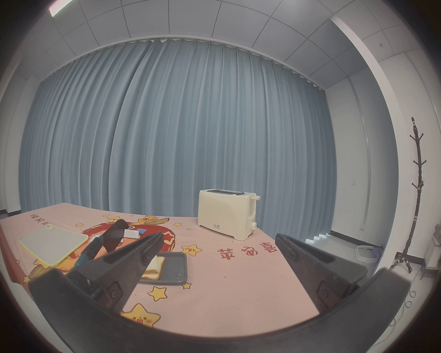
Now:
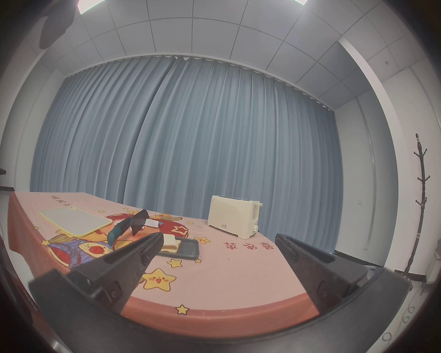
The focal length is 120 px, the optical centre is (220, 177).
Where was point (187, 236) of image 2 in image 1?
[173, 247]
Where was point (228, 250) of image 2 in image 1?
[223, 261]
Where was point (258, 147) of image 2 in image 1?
[248, 130]
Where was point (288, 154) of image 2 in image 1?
[281, 136]
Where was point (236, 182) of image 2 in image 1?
[227, 169]
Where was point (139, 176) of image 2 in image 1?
[122, 175]
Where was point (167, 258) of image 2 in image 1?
[149, 286]
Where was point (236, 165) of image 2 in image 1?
[225, 152]
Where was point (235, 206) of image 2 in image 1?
[227, 203]
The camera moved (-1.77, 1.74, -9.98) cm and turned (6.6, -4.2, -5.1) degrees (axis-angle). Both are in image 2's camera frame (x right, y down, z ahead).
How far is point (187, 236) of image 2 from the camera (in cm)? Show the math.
In image 1: (173, 247)
Lens distortion: too large to triangulate
Depth by eye: about 39.5 cm
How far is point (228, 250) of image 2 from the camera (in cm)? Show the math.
In image 1: (223, 261)
Lens distortion: too large to triangulate
Depth by eye: about 34.4 cm
